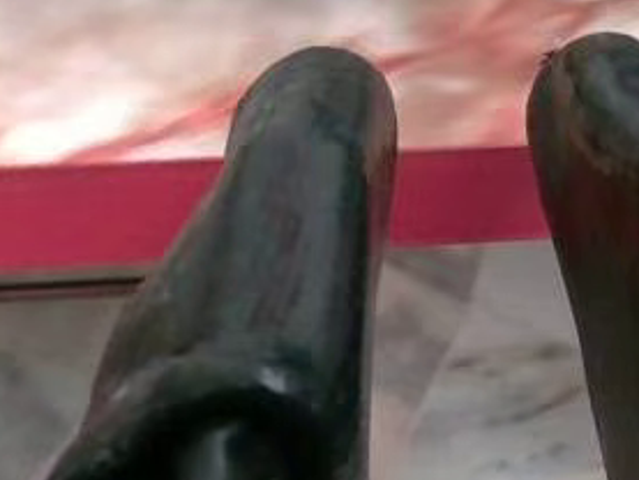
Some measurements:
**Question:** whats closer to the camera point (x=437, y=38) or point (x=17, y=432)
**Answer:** point (x=437, y=38)

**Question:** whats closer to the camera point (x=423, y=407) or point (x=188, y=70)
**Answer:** point (x=188, y=70)

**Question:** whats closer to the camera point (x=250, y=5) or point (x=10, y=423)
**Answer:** point (x=250, y=5)

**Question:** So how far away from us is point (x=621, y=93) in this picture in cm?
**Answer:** 7.8 centimetres

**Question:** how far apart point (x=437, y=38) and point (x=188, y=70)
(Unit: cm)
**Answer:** 4.5 centimetres

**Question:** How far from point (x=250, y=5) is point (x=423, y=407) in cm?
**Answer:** 76.7 centimetres

